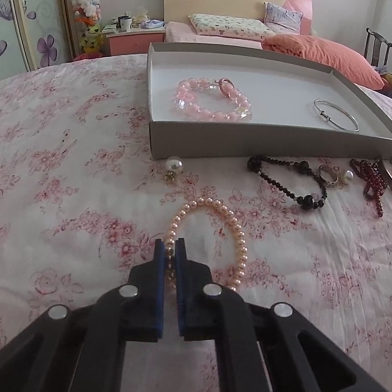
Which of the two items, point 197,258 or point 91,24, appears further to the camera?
point 91,24

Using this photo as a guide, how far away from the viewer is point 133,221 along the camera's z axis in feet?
0.449

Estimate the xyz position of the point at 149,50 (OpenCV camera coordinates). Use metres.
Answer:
(-0.055, -0.187, 0.248)

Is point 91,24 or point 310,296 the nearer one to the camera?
point 310,296

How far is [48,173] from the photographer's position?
0.151 metres

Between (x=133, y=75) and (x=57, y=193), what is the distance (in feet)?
0.644

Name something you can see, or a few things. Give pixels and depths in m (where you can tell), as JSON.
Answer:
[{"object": "black bead bracelet", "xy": [286, 178]}, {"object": "pink bead bracelet", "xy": [210, 100]}, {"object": "pearl earring", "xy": [172, 165], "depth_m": 0.158}, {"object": "thin silver bangle", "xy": [336, 114]}, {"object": "orange pillow", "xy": [319, 52], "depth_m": 0.900}, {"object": "pink pearl bracelet", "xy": [235, 230]}]

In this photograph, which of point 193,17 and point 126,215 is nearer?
point 126,215

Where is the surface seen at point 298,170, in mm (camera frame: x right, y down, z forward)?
(86, -21, 177)

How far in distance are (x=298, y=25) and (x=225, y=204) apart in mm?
2385

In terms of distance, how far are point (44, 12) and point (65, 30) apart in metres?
0.455

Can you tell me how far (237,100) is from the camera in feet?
0.730

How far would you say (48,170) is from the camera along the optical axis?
153mm

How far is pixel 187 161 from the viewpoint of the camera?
17.2 cm

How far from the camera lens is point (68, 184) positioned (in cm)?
14.8

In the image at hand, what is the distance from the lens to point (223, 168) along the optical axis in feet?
0.561

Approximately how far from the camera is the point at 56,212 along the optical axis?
133 millimetres

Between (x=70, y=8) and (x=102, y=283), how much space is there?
7.279 ft
